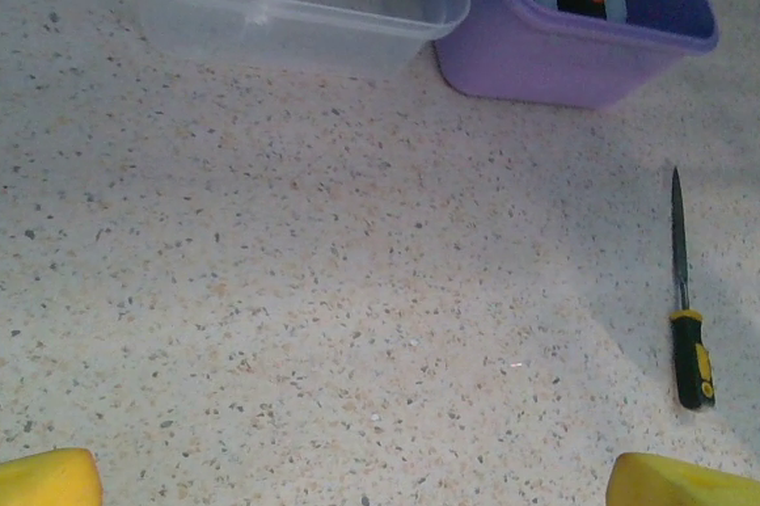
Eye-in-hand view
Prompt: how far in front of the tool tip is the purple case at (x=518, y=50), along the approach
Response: Approximately 22.6 centimeters.

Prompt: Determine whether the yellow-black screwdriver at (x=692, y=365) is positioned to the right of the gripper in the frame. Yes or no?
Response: yes

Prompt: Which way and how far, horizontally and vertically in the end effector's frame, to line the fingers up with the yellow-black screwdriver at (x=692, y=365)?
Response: It's 19.5 centimeters to the right and 9.6 centimeters down in the gripper's frame.

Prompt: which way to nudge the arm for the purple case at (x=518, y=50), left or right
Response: Right, judging by the image.

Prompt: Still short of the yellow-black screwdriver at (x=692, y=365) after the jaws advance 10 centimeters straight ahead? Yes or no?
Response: yes

